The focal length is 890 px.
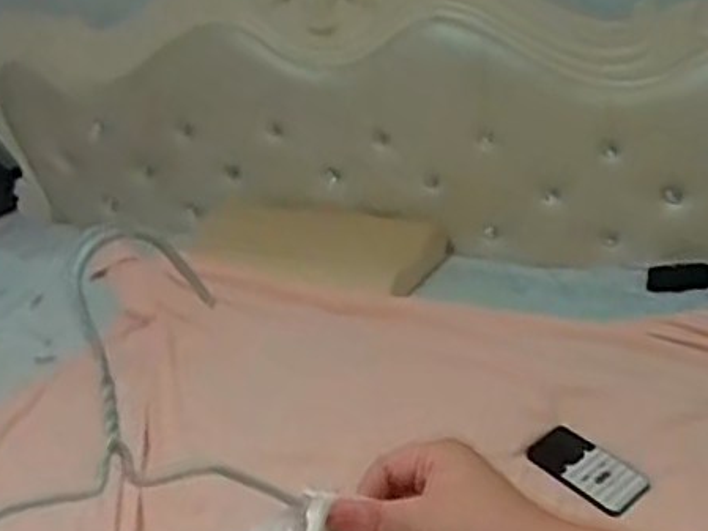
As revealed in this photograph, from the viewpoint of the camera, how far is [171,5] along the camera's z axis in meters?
1.62

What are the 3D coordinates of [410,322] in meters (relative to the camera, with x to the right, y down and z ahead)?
(0.083, 0.082, 1.290)

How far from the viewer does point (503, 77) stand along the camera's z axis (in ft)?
4.62

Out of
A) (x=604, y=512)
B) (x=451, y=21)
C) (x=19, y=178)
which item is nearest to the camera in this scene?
(x=604, y=512)

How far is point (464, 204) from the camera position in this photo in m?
1.52

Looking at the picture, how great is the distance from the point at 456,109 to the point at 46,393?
778 millimetres

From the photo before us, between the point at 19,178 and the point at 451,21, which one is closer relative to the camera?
the point at 451,21

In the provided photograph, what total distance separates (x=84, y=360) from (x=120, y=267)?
16.4 cm

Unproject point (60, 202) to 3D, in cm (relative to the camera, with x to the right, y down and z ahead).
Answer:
(-61.1, -13.3, 192.0)

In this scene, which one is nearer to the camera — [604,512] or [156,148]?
[604,512]

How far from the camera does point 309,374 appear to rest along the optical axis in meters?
1.28

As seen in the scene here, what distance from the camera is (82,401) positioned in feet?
4.43

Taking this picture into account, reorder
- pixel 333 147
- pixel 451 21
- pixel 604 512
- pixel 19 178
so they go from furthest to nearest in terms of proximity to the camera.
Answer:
1. pixel 19 178
2. pixel 333 147
3. pixel 451 21
4. pixel 604 512

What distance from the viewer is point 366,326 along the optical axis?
1.30 m

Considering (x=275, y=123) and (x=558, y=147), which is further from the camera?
(x=275, y=123)

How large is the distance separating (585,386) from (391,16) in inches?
26.17

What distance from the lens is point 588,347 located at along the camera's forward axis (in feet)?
4.01

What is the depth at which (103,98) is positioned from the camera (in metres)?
1.76

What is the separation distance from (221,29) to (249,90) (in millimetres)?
118

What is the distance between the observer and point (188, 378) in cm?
134.6

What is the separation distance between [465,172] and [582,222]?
0.22 metres

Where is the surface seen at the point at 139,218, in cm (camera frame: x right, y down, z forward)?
(-43.6, -9.8, 186.0)

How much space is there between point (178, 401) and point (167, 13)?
0.74 meters
